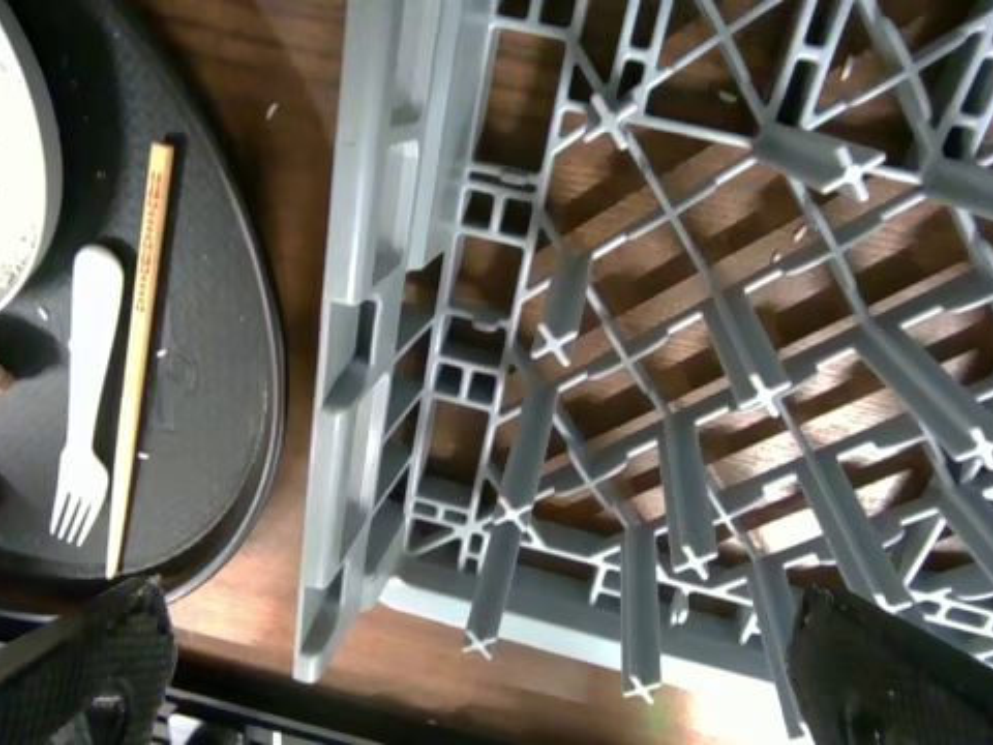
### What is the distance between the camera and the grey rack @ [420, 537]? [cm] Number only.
30.8

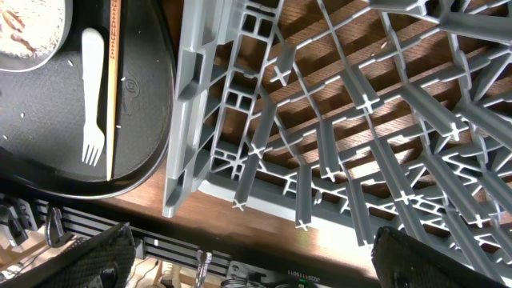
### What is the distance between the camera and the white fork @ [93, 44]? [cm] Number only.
25.5

